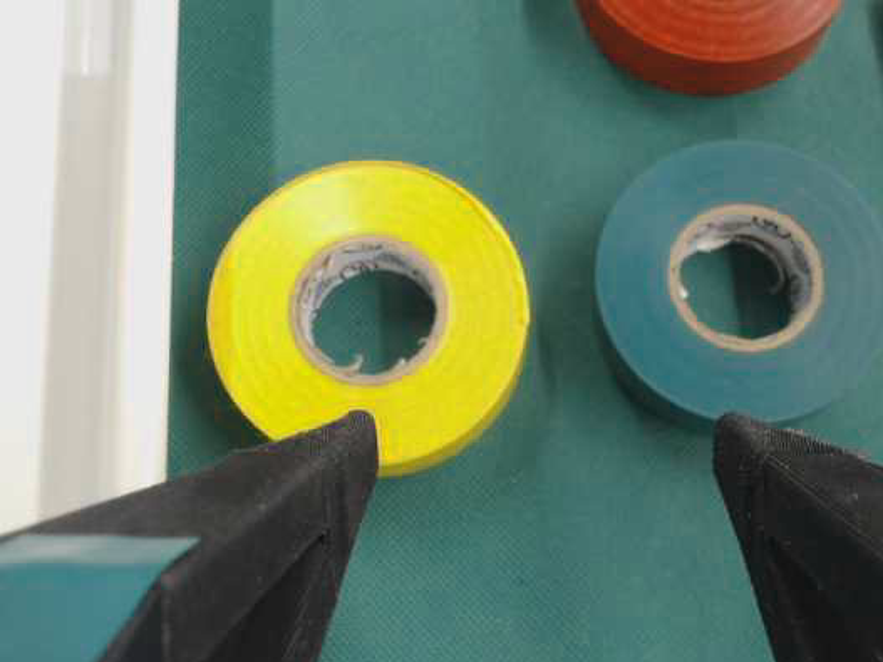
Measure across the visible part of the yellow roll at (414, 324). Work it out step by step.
Actual size ≈ 7.4 cm
Opposite edges: (218, 261), (521, 359)
Apparent size = √((521 − 218)² + (359 − 261)²) = 318 px
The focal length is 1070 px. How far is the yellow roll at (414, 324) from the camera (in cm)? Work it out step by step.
Distance from the camera = focal length × actual size ÷ apparent size = 1070 × 7.4 ÷ 318 = 24.9 cm
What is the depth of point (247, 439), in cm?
25.4
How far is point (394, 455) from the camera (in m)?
0.237
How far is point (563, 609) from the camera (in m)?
0.248
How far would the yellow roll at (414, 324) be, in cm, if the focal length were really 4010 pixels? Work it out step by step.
Distance from the camera = focal length × actual size ÷ apparent size = 4010 × 7.4 ÷ 318 = 93.3 cm
